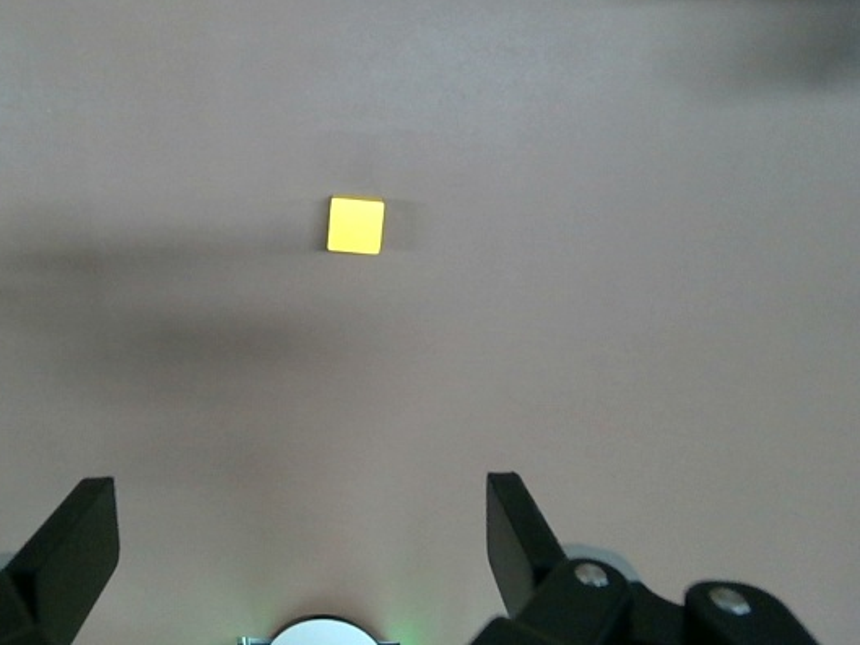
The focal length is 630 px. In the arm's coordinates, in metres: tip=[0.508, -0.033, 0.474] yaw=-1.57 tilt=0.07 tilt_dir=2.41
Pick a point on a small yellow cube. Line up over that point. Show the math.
Small yellow cube: at (356, 218)
Going straight down, the gripper lands at: (349, 244)
Error right in the image ~ 0.007 m
Error up in the image ~ 0.024 m
Image right, in the arm's axes = (cos(yaw), sin(yaw)) = (cos(-1.57), sin(-1.57)) = (0.001, -1.000)
Image up, in the arm's axes = (-sin(yaw), cos(yaw)) = (1.000, 0.001)
Move = error right * image right + error up * image up = 0.007 * (0.001, -1.000) + 0.024 * (1.000, 0.001) = (0.024, -0.007) m
New position = tip + move = (0.508, -0.033) + (0.024, -0.007) = (0.532, -0.040) m
Length of the move = sqrt(0.024**2 + (-0.007)**2) = 0.025 m
Lined up before the move (within 0.02 m)? 0.025 >= 0.02, so no
